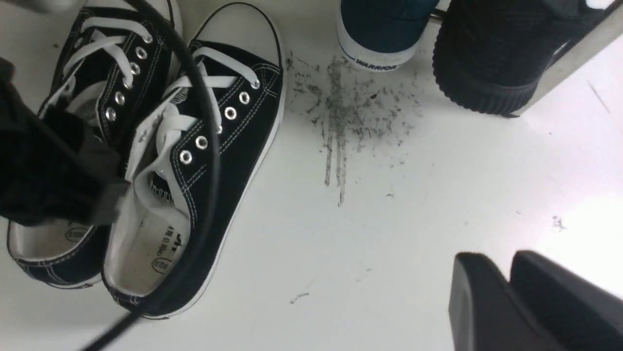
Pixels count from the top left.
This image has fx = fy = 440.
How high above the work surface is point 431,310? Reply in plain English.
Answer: Its height is 0.000 m.
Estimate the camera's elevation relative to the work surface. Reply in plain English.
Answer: The camera is at 0.374 m.
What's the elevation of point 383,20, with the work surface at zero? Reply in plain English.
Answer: Its height is 0.130 m.
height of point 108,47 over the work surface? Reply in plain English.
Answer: Its height is 0.072 m.
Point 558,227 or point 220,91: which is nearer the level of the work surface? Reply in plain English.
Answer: It's point 558,227.
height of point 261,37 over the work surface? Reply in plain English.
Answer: Its height is 0.049 m.
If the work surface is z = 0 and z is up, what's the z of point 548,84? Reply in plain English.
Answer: It's 0.068 m up.
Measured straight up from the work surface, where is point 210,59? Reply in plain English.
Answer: It's 0.062 m up.
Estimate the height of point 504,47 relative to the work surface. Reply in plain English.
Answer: It's 0.134 m up.
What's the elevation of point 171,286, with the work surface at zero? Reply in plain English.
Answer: Its height is 0.071 m.
